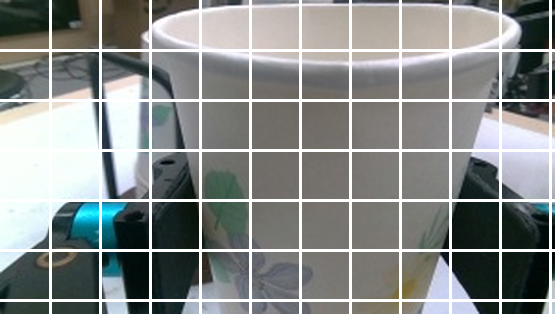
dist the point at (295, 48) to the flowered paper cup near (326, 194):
59 millimeters.
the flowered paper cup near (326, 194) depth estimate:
62 millimeters.
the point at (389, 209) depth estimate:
65 millimeters.
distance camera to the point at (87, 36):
2640 millimeters.
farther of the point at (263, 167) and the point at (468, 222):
The point at (468, 222).
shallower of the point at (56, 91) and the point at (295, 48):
The point at (295, 48).
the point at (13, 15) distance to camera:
2292 millimeters.
